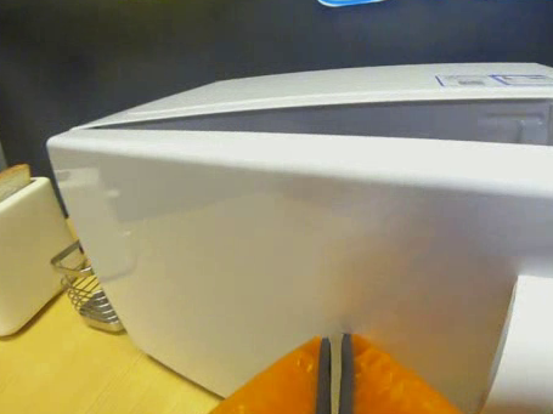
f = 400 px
Of the two, the point at (458,165) and the microwave door seen at (356,254), the one nearest the camera is the point at (458,165).
Of the two, the point at (92,103) and the point at (136,243), the one nearest the camera is the point at (136,243).
Of the two, the point at (26,294) and the point at (490,330), the one nearest the camera is the point at (490,330).
